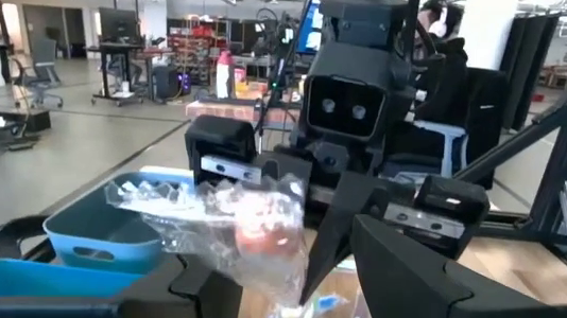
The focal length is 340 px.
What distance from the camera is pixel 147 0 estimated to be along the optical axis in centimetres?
447.5

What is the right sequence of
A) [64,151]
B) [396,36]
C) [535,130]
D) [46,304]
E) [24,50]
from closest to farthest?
[46,304] < [396,36] < [535,130] < [64,151] < [24,50]

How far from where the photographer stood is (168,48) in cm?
465.8

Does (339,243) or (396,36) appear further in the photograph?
(396,36)

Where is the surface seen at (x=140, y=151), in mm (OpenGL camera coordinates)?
(-1466, 80, -3475)

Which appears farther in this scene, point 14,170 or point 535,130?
point 14,170

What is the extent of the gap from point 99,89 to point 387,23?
215.75 inches

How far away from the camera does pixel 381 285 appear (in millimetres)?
83

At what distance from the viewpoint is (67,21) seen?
4435mm

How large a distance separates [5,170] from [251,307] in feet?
11.242

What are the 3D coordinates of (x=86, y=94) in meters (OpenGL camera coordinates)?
(-2.812, 0.916, -4.818)

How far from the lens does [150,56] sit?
4.609m

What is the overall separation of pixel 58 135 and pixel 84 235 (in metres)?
4.201

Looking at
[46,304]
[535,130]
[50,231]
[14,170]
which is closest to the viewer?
[46,304]

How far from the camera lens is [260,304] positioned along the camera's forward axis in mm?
397

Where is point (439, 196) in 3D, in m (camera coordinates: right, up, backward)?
(0.089, -0.022, -0.199)

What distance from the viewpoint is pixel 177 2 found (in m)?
4.513

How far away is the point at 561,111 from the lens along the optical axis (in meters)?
0.533

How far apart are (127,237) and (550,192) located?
67.8 cm

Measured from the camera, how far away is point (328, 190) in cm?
21.6

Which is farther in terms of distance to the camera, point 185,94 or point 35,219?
point 185,94

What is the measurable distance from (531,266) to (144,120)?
181.98 inches

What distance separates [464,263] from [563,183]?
0.219m
